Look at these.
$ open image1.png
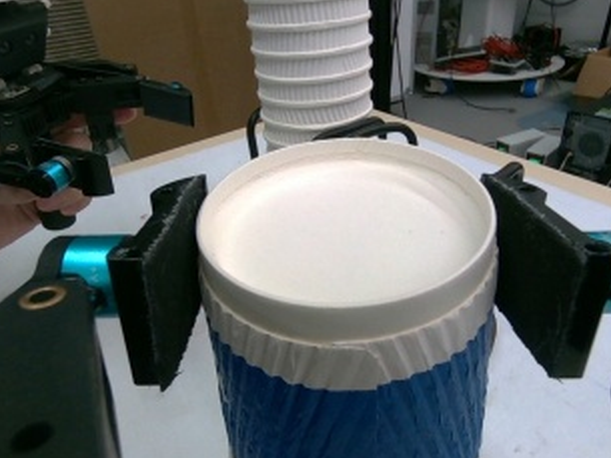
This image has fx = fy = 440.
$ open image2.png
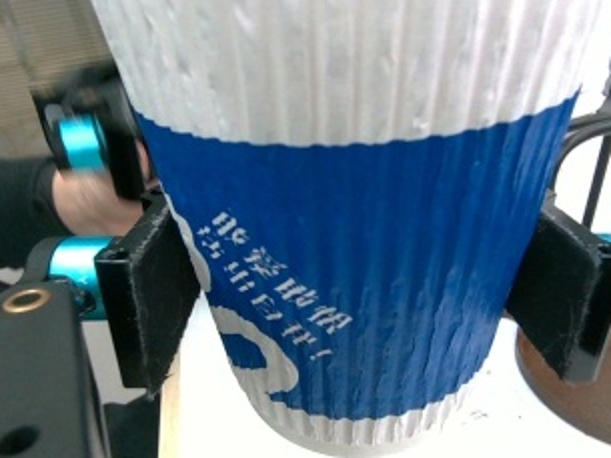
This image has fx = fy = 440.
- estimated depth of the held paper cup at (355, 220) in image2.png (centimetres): 6.3
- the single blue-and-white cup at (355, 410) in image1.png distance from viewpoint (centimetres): 7.5
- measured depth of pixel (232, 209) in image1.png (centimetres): 9.6
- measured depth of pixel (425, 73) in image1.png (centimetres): 282.3
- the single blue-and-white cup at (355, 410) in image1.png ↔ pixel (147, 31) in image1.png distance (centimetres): 190.3
